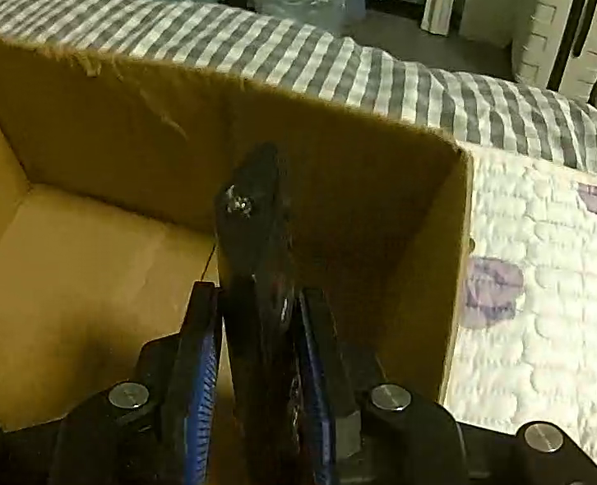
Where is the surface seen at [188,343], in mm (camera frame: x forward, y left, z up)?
(92, 20, -19)

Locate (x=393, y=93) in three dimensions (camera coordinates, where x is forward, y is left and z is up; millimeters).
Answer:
(324, -64, 98)

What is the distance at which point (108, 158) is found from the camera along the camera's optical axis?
22.1cm

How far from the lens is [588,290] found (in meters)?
0.25

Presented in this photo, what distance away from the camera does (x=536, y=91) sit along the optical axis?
0.34 metres

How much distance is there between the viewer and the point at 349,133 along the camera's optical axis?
0.17 m

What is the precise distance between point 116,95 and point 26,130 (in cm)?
6.8

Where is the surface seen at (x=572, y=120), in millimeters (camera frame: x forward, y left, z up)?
(320, -199, 80)

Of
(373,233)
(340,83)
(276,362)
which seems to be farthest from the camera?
(340,83)

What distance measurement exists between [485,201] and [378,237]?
0.10 m

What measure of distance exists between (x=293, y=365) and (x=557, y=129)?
0.28m

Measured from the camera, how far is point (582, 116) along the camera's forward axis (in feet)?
1.05

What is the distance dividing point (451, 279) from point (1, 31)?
0.42 m

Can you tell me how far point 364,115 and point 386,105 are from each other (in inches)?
6.37

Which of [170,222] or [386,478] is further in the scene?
[170,222]

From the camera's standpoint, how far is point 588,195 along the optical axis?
0.28 m

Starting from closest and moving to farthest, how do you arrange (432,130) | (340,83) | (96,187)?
1. (432,130)
2. (96,187)
3. (340,83)

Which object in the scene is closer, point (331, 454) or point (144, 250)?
point (331, 454)

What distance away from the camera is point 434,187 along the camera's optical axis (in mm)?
180

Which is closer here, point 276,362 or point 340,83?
point 276,362

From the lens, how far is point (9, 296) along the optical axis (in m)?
0.23

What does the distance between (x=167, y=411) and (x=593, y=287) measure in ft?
0.82

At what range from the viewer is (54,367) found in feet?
0.71
